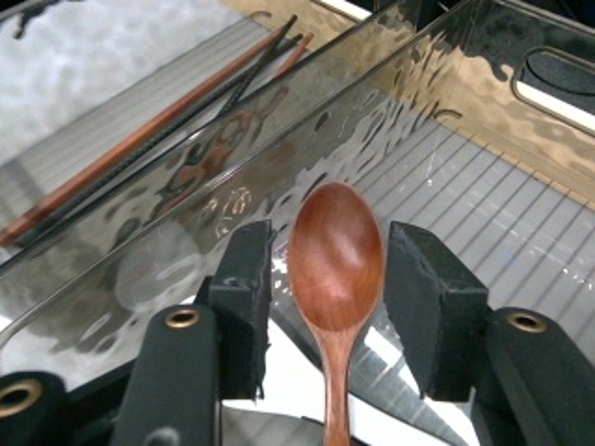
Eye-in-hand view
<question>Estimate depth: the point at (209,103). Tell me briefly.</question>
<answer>27.5 centimeters.</answer>
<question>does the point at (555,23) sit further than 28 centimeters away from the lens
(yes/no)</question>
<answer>No</answer>
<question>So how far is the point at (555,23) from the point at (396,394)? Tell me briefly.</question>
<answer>Roughly 18.5 centimeters.</answer>
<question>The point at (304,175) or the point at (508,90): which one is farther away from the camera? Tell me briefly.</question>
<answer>It would be the point at (508,90).</answer>
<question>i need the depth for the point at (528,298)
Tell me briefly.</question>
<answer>About 19.2 centimeters.</answer>
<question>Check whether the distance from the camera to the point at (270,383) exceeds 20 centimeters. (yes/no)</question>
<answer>No</answer>
